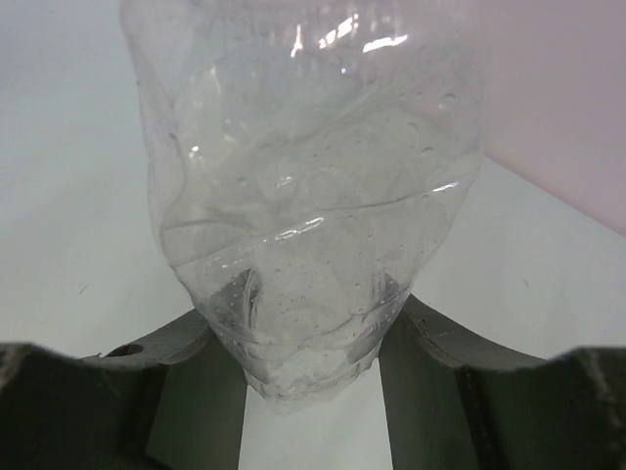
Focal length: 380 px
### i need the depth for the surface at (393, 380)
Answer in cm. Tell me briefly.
Looks like 11.0 cm.

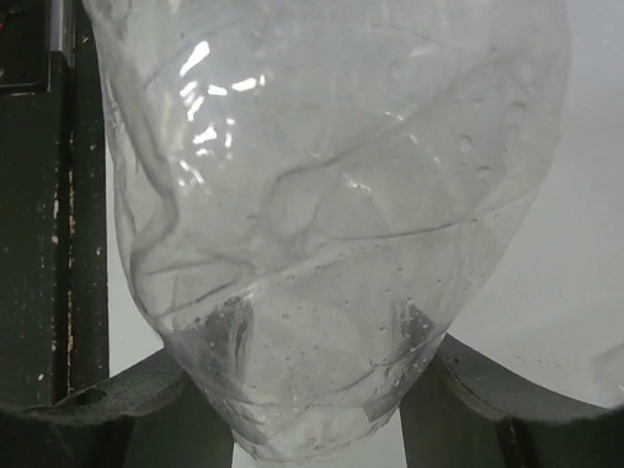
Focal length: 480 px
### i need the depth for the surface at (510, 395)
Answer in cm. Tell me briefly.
Looks like 7.5 cm.

